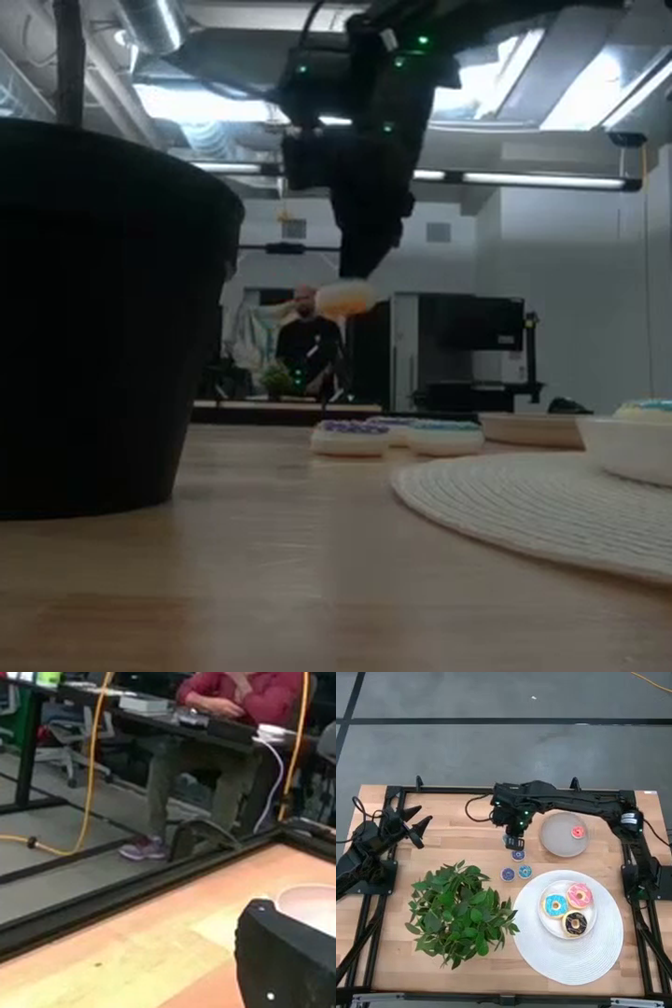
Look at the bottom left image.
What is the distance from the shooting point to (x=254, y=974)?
0.332 feet

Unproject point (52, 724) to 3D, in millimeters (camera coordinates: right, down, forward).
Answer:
(-732, -731, 3432)

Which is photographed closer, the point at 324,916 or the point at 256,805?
the point at 324,916

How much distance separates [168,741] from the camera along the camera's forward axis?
7.814 ft

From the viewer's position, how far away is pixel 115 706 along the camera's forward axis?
2148 mm

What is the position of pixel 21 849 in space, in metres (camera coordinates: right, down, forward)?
(-0.669, 0.044, 2.464)

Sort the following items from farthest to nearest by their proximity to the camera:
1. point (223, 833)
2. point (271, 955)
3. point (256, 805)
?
point (256, 805) > point (223, 833) > point (271, 955)

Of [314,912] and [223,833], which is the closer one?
[314,912]

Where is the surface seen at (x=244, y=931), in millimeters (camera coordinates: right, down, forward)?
(13, 17, 107)

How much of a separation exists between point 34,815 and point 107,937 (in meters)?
2.536

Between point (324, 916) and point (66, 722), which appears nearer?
point (324, 916)

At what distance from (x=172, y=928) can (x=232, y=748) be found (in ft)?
5.198

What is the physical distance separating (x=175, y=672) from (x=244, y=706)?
4.238ft

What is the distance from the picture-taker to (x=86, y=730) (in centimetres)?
333.8

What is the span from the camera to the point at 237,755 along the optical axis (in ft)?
7.136

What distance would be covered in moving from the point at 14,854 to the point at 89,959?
207.3cm

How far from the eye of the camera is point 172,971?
449mm

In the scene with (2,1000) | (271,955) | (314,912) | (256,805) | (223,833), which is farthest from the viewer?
(256,805)

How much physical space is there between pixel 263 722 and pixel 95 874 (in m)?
0.913

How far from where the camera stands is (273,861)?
754mm

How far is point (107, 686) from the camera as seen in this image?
2375 mm

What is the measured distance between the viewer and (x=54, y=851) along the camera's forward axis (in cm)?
253.4

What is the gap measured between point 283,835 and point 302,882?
0.148 metres
